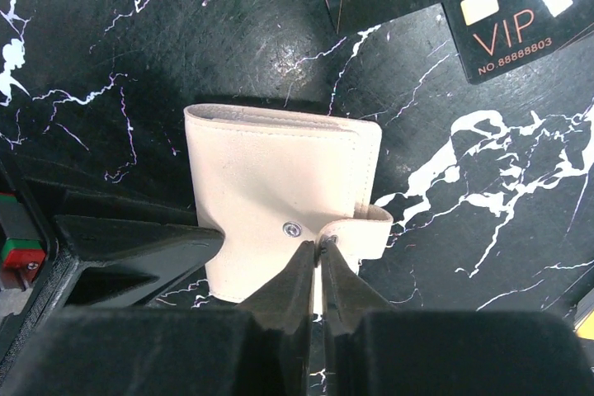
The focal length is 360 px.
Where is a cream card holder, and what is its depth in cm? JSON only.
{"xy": [283, 164], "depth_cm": 14.3}
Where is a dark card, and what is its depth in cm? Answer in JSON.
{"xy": [509, 32], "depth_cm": 12.6}
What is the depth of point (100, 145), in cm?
16.8
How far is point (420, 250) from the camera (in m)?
0.18
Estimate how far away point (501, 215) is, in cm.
16.9
